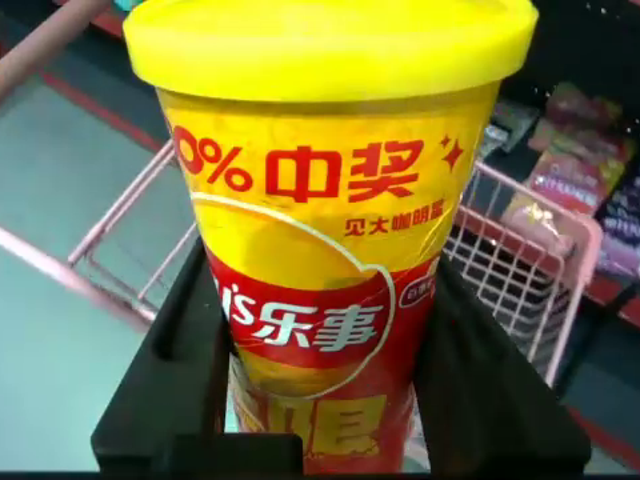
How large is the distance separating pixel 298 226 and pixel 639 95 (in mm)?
912

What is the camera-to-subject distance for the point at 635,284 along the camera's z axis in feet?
2.266

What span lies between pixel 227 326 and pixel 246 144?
0.145ft

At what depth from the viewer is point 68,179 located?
141.2 centimetres

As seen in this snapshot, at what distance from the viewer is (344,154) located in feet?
0.200

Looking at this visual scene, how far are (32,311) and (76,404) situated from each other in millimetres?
320

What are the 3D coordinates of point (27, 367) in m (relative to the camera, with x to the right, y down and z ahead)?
(-0.805, 0.350, 1.119)

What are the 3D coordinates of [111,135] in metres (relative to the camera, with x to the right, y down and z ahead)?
(-0.741, -0.371, 1.488)

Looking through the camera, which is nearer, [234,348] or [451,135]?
[451,135]

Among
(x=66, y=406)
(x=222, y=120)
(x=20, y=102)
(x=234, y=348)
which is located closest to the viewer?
(x=222, y=120)

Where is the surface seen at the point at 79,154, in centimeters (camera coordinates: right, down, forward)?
(-84.3, -30.1, 145.6)

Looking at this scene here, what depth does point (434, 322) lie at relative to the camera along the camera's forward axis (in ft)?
0.306

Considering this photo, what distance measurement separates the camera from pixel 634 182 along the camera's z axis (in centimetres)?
77.1

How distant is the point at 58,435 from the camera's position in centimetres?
104.4

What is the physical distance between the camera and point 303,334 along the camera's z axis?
0.082 m

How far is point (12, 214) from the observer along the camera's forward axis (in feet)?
4.448

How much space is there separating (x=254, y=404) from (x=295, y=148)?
0.068 m

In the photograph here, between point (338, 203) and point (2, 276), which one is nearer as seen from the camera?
point (338, 203)

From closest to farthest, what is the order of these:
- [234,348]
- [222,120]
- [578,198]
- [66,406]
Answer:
[222,120] → [234,348] → [578,198] → [66,406]

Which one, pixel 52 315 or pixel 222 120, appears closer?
pixel 222 120

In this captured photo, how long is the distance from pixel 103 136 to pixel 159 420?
1653 mm

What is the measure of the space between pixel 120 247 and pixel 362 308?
1346mm

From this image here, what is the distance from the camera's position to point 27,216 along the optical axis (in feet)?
4.438
